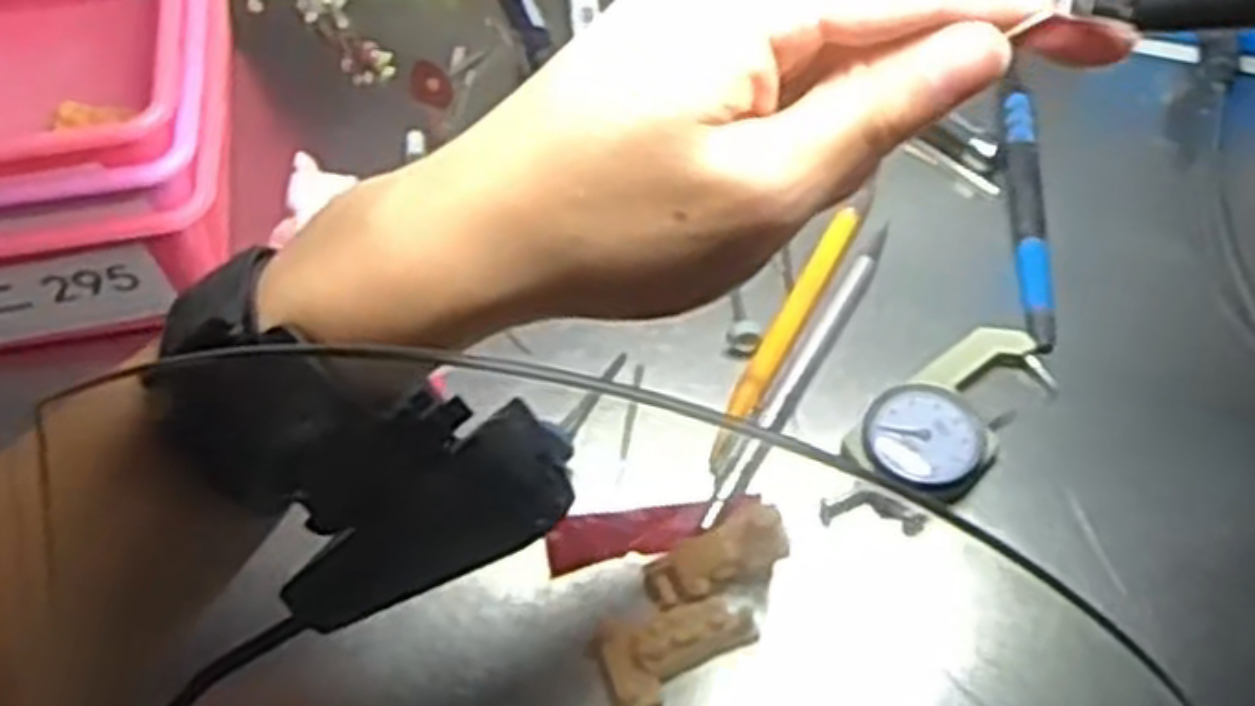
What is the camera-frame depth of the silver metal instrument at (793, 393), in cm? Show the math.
Edges: (887, 228), (702, 528)
Real size parallel to the image plane ≈ 11.7 cm
Apparent size = sqrt((887 - 702)^2 + (528 - 228)^2) = 352 px
Focal length ≈ 1290 px
Distance = focal length * real size / apparent size = 1290 * 11.7 / 352 = 42.9 cm
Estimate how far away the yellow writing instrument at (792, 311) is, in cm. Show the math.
Edges: (870, 181), (712, 473)
Real size parallel to the image plane ≈ 11.3 cm
Apparent size = sqrt((870 - 712)^2 + (473 - 181)^2) = 332 px
Distance = focal length * real size / apparent size = 1290 * 11.3 / 332 = 43.9 cm
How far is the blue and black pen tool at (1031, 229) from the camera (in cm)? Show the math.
Edges: (1009, 73), (1038, 352)
Real size parallel to the image plane ≈ 10.3 cm
Apparent size = sqrt((1038 - 1009)^2 + (352 - 73)^2) = 281 px
Distance = focal length * real size / apparent size = 1290 * 10.3 / 281 = 47.3 cm
